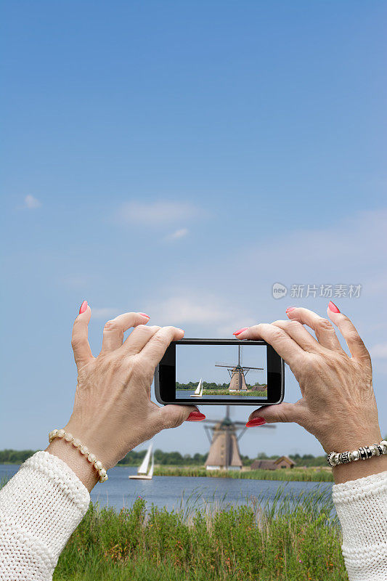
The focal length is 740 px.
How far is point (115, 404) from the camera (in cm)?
67.2
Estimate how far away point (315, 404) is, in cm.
69.9
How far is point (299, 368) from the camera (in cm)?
69.8
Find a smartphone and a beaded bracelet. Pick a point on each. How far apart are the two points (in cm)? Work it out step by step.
Smartphone: at (220, 373), depth ≈ 78.5 cm
Beaded bracelet: at (81, 450), depth ≈ 63.9 cm
Gap across the image ≈ 13.4 cm
Depth gap = 78.5 − 63.9 = 14.6 cm
Distance = √(gap across the image² + depth gap²) = √(13.4² + 14.6²) = 19.8 cm
